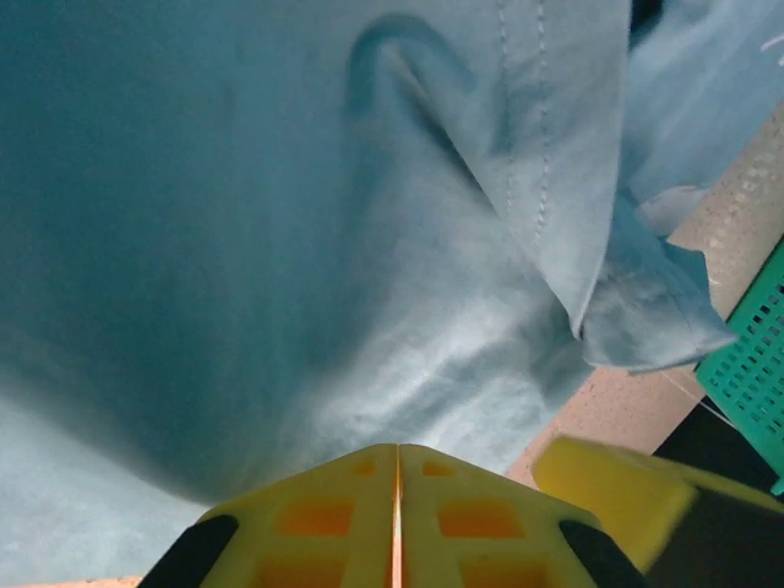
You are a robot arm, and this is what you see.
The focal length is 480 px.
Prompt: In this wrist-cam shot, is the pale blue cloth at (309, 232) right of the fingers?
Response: nope

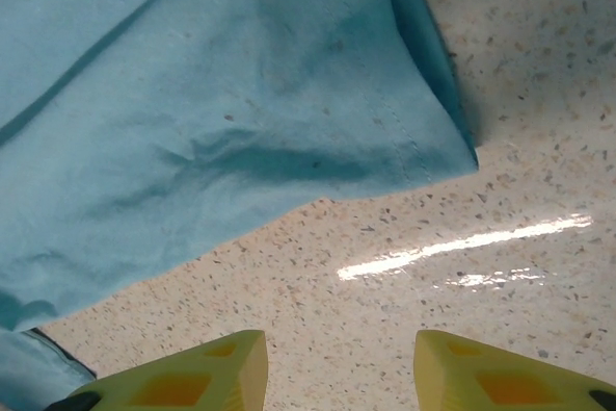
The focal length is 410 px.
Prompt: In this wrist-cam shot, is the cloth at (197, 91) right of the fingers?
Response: nope

